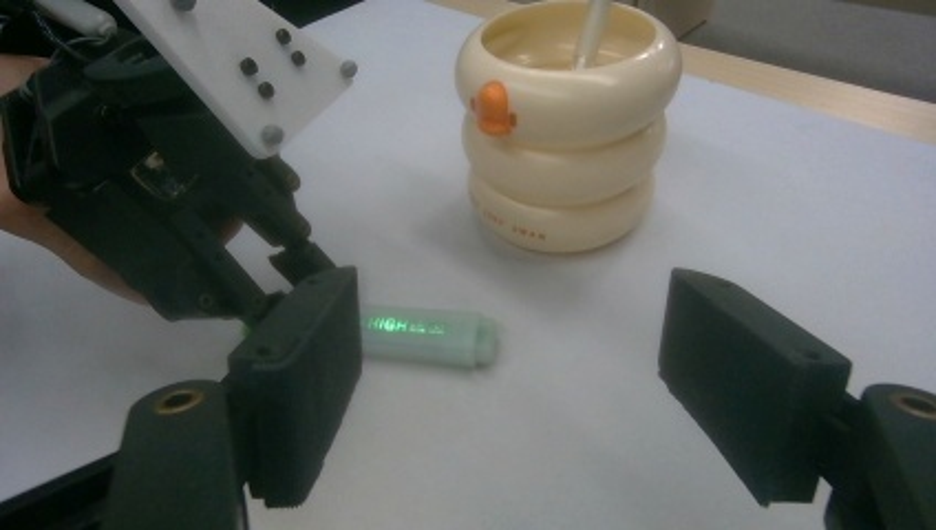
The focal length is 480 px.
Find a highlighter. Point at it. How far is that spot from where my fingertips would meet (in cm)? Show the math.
Where the fingertips would meet: at (505, 293), depth ≈ 11.2 cm
Highlighter: at (429, 332), depth ≈ 21.6 cm
Ahead = object depth - fingertip depth = 21.6 - 11.2 = 10.4 cm
Right of the fingertips ≈ -2.6 cm
Down from the fingertips ≈ 2.4 cm
Straight-line distance = √(ahead² + right² + down²) = √(10.4² + (-2.6)² + 2.4²) = 11.0 cm
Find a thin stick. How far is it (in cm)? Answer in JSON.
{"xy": [590, 29], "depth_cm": 22.8}
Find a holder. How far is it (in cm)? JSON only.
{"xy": [568, 122], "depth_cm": 19.5}
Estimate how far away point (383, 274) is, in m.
0.261
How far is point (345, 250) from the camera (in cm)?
27.6
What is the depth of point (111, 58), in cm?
13.8
